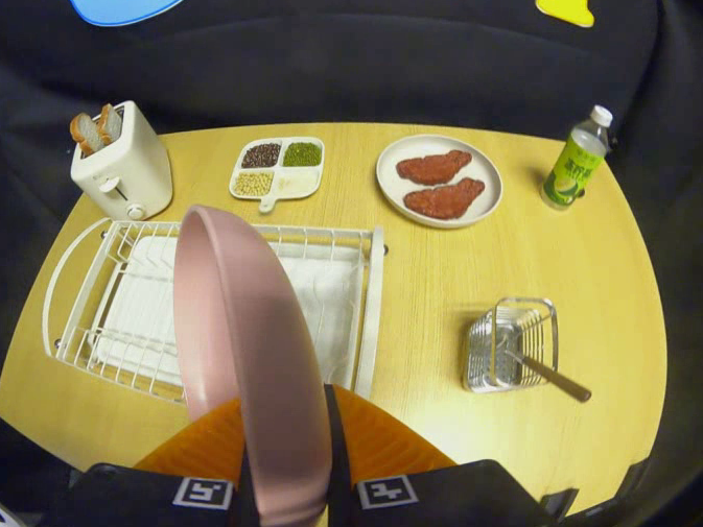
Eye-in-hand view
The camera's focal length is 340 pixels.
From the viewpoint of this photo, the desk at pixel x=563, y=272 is 17 inches away.
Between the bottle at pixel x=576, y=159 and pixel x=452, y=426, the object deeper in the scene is the bottle at pixel x=576, y=159.
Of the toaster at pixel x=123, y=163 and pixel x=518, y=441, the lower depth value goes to pixel x=518, y=441.
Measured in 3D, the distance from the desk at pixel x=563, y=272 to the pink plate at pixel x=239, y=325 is 20 inches.
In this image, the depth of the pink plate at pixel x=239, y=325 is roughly 4 inches.
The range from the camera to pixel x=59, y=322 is 16 inches.
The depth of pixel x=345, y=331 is 16 inches.
